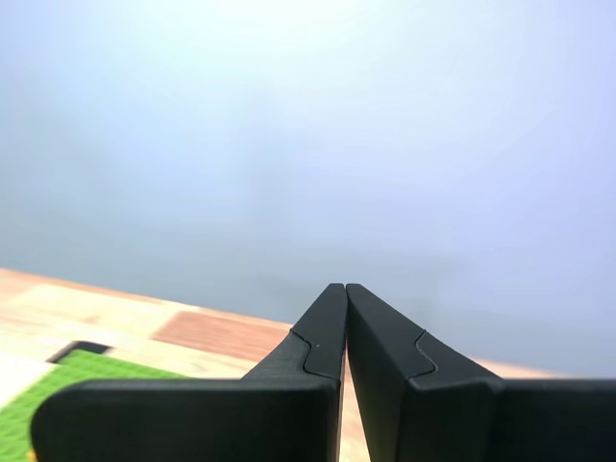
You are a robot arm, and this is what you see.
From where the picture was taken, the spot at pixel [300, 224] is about 42 inches away.
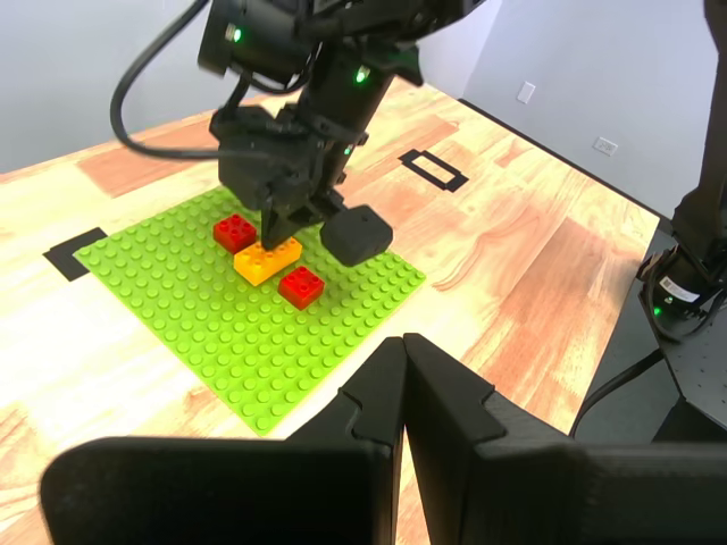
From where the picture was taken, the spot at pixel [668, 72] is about 81 inches away.
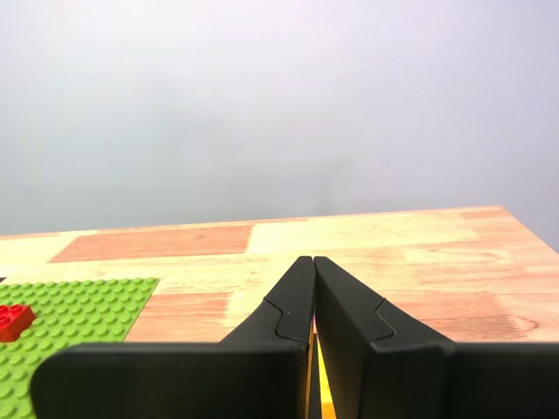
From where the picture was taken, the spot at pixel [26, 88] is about 37 inches away.
